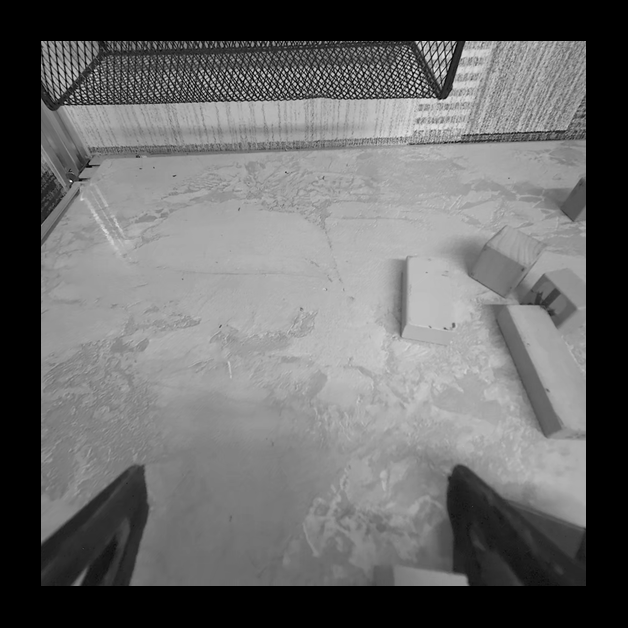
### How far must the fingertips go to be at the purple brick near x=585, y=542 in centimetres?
~11.5 centimeters

